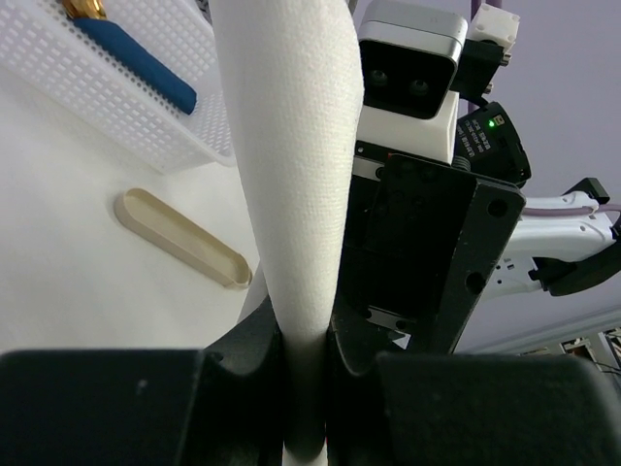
Is the point at <479, 306> or the point at <74, 127> the nearer one?

The point at <74, 127>, I think.

What's the depth to the point at <591, 99>?

That's 630 mm.

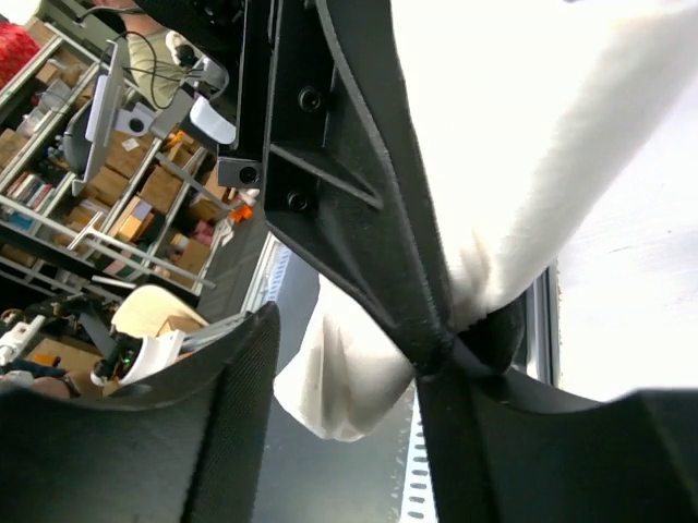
Is the point at <575, 117> or the point at <425, 364> the nearer one?

The point at <575, 117>, I think.

What's the depth to the point at <131, 167>?

That's 3461 mm.

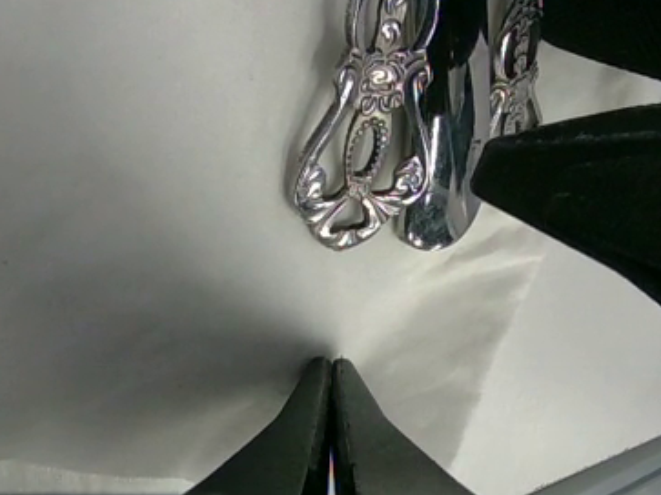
What's the depth to the point at <620, 60>?

That's 141 mm.

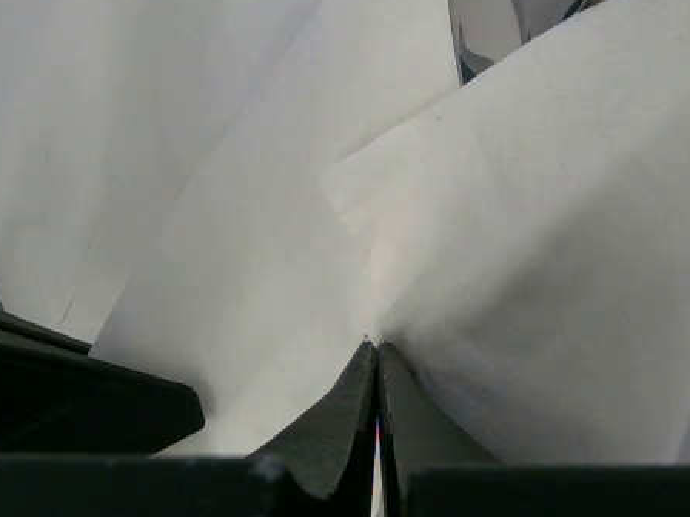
What's the depth to the point at <462, 310>?

That's 123 mm.

